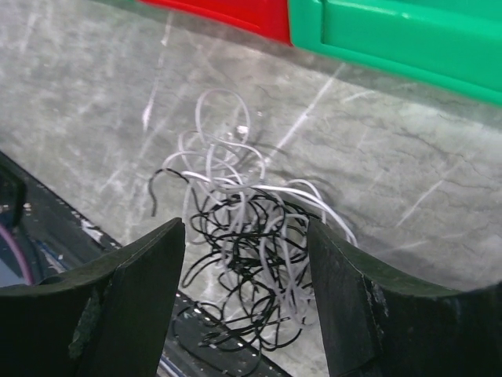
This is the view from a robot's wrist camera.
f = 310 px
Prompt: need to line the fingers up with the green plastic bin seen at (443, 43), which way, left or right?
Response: Right

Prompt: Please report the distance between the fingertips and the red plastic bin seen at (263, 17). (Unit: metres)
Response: ~0.096 metres

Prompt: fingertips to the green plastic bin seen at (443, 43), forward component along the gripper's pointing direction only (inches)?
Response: ~1.0 inches

